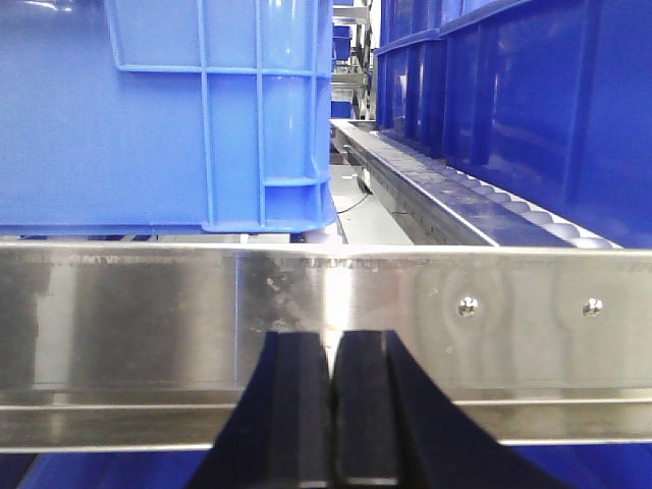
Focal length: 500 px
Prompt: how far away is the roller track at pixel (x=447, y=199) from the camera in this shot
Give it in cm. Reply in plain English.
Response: Somewhere near 31.2 cm.

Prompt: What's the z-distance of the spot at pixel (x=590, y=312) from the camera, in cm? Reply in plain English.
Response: Somewhere near 23.1 cm.

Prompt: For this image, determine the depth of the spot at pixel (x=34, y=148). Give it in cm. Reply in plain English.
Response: Looks like 25.3 cm.

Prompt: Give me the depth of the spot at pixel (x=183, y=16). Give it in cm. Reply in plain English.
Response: I'd say 23.9 cm.

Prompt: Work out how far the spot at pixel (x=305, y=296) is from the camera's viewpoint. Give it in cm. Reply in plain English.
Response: 23.4 cm.

